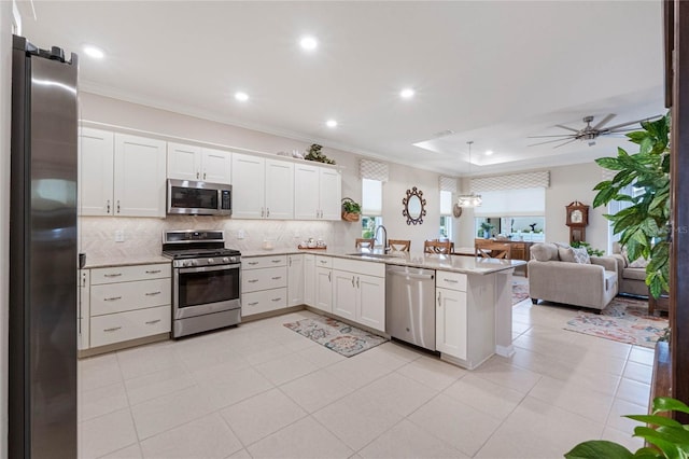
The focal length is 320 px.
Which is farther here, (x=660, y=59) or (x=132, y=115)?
(x=132, y=115)

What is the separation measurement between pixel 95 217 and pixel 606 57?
210 inches

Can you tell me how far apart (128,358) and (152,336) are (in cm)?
38

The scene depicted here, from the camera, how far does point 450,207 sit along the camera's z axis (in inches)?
347

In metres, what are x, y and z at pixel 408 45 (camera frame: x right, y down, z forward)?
(0.55, -1.57, 2.70)

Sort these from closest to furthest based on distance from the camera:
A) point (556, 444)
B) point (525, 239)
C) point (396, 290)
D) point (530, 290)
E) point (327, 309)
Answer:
point (556, 444)
point (396, 290)
point (327, 309)
point (530, 290)
point (525, 239)

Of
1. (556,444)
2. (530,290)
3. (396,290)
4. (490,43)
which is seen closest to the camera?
(556,444)

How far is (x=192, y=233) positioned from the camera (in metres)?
4.10

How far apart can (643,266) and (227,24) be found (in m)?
7.07

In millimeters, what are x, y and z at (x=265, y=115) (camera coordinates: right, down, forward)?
(-1101, -1581, 4391)

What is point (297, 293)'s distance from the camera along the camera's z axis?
4.61 metres

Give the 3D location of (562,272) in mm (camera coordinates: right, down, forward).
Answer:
(3286, 641, 4754)

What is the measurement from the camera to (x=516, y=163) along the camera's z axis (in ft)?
24.8

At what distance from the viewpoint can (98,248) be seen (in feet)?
11.6

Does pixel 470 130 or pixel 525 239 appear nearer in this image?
pixel 470 130

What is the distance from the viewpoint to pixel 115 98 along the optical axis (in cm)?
362

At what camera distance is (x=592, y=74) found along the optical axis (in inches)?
125

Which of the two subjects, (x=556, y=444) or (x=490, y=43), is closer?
(x=556, y=444)

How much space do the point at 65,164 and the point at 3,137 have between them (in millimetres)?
150

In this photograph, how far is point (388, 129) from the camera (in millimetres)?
5043

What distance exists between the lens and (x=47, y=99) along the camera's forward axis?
90cm

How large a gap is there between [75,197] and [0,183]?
0.21 meters

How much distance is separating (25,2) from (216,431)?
3.15 meters
